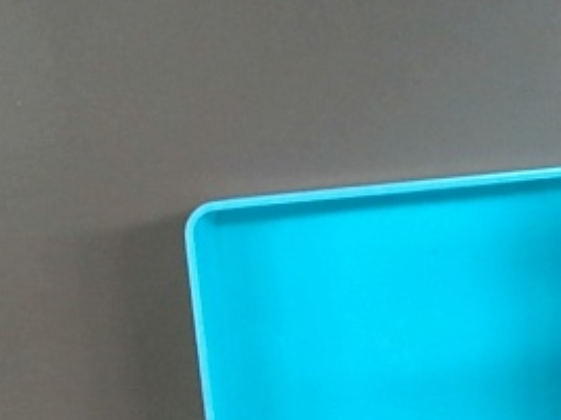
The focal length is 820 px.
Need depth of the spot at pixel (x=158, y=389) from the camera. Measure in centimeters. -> 48.7 centimeters
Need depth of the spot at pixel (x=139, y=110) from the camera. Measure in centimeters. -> 47.1 centimeters
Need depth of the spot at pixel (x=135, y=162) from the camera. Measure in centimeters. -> 47.4 centimeters
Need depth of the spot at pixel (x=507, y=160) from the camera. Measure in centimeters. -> 48.5 centimeters
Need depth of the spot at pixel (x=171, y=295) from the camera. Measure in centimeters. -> 48.2 centimeters
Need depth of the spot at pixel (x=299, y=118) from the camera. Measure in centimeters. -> 47.6 centimeters
